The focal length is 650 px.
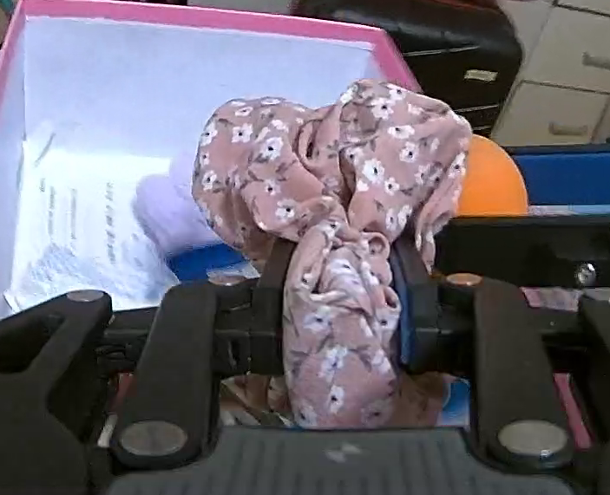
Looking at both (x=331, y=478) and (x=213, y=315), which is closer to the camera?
(x=331, y=478)

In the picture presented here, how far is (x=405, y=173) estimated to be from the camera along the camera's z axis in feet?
0.491

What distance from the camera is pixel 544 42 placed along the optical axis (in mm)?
1177

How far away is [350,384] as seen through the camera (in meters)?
0.114

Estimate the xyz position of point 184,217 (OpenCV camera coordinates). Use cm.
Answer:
(-6.0, -1.4, 32.1)

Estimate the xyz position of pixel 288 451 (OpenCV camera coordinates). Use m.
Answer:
(-0.002, 0.021, 0.063)

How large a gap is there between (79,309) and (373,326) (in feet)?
0.169

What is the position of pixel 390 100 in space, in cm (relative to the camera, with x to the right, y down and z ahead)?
(2.2, -3.7, 16.0)

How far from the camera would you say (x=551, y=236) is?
14.2 cm

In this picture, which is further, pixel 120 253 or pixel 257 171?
pixel 120 253

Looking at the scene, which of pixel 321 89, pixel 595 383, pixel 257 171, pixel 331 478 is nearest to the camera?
pixel 331 478

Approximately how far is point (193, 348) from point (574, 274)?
3.64 inches

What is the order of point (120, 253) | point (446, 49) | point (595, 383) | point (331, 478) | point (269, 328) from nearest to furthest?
1. point (331, 478)
2. point (595, 383)
3. point (269, 328)
4. point (120, 253)
5. point (446, 49)

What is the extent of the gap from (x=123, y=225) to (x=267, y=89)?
0.114 meters

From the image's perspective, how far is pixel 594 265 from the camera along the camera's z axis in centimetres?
13.6

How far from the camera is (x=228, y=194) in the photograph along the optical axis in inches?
6.43

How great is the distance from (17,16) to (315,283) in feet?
0.788

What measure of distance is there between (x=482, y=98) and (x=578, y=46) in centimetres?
39.2

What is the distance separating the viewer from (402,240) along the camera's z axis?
142mm

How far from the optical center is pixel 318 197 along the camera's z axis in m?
0.148

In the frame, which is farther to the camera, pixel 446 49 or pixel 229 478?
pixel 446 49

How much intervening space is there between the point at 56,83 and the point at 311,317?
0.899 feet

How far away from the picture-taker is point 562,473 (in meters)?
0.059
